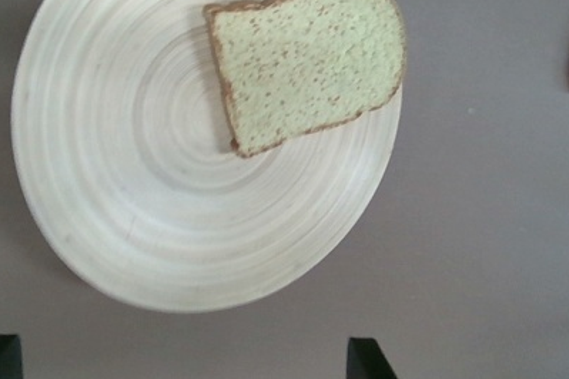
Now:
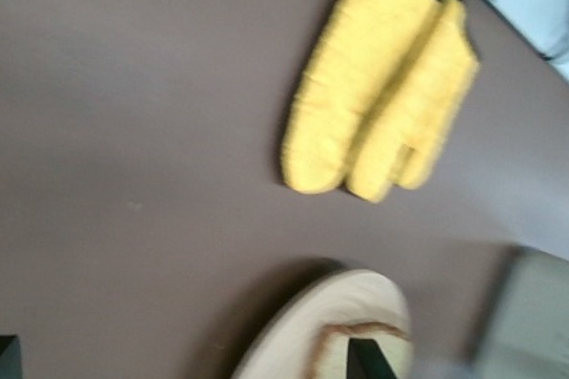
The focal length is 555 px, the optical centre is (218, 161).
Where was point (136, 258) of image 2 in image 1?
[471, 152]
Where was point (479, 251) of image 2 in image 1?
out of view
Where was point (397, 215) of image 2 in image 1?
out of view
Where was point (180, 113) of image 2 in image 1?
[505, 38]
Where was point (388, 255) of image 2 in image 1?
out of view
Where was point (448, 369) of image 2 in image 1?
out of view
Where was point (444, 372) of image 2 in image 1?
out of view
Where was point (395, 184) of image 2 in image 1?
out of view
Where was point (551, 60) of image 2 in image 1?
out of view
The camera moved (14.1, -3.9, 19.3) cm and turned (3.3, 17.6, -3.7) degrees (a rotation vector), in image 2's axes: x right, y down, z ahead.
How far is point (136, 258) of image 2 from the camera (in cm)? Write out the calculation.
In image 1: (471, 152)
Lens distortion: small
Corrected for the turn = (471, 152) rotated by (-3.3, -17.6, 3.7) degrees = (285, 193)
Parallax in x = 285 - 136 = 149 px
Pixels from centre = 285 - 218 = 67 px
Depth = (focal length · move right - pixels from centre · move ahead) / parallax = (555 · 14.1 - 67 · 19.3) / 149 = (7825.5 - 1293.1) / 149 = 6532.4 / 149 = 43.8 cm
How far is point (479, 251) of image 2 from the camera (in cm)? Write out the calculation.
In image 1: out of view, so can't triangulate
Depth ≈ 86.3 cm
